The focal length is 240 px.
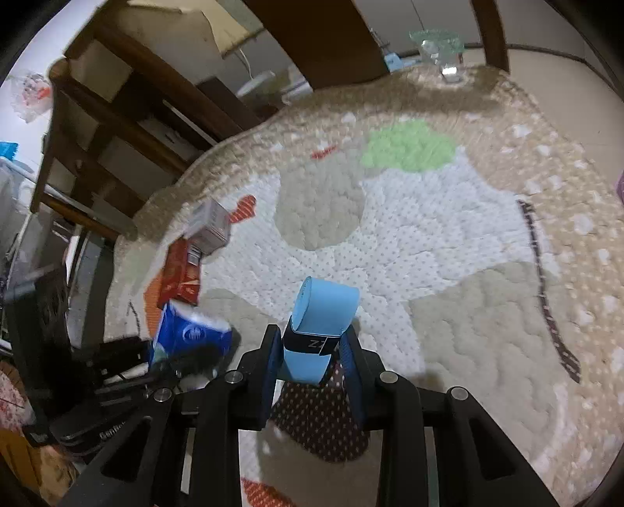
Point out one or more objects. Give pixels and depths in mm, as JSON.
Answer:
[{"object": "light blue roll", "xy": [322, 320], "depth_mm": 107}]

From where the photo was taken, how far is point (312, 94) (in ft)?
0.751

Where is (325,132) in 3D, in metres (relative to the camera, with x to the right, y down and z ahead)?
(0.020, -0.157, 0.243)

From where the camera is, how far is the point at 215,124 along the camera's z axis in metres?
0.263

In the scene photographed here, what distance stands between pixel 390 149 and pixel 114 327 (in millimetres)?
601

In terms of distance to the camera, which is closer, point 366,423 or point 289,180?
point 366,423

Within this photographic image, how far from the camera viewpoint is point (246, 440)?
149 mm

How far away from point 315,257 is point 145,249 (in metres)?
0.438

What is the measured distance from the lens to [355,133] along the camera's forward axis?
0.219 meters

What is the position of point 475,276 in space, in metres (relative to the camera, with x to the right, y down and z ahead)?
(0.099, 0.004, 0.117)

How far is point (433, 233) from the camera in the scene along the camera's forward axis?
0.140 meters

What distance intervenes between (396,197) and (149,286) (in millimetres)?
387

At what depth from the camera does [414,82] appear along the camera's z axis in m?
0.189

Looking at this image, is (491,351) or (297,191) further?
(297,191)

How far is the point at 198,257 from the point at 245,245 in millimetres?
68

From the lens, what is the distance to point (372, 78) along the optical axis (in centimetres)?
19.8

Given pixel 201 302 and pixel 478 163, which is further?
pixel 201 302

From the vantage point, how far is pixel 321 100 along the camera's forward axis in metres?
0.231
